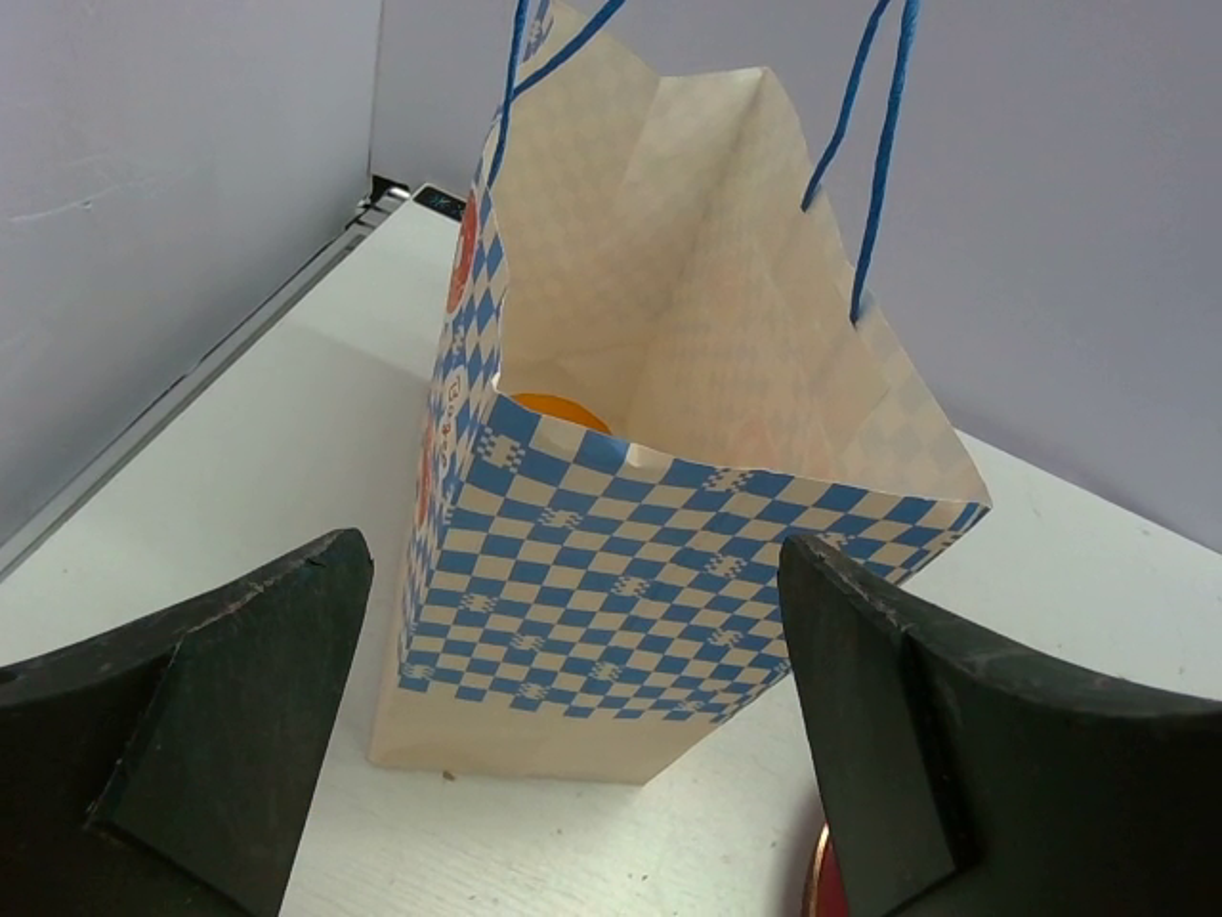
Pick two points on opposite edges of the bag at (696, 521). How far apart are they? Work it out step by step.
Actual size ≈ 35.5 cm
Edges: (655, 772), (770, 72)
Size in pixels = √((770 - 655)² + (772 - 72)²) = 709 px
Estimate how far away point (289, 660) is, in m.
0.11
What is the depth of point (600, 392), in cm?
52.7
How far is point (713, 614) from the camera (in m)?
0.26
